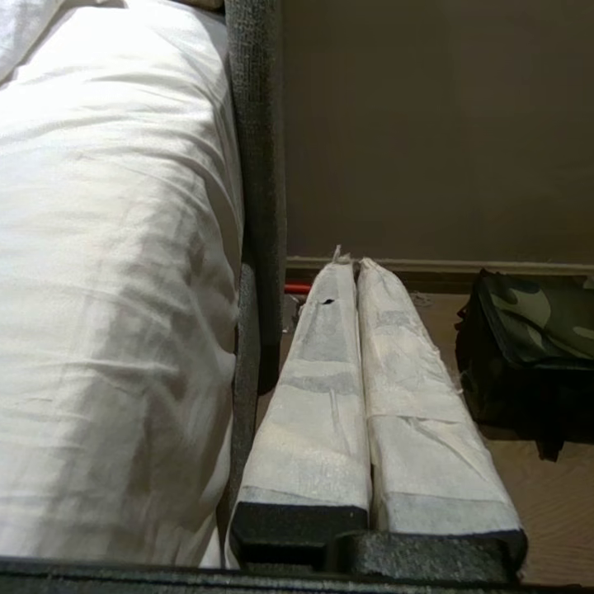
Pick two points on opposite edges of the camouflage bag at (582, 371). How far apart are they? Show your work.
True size ≈ 26.2 cm
Endpoints: (576, 440), (591, 275)
Size in pixels = √((591 - 576)² + (440 - 275)²) = 166 px
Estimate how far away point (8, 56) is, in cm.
41.9
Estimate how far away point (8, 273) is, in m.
0.266
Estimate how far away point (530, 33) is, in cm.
73.9
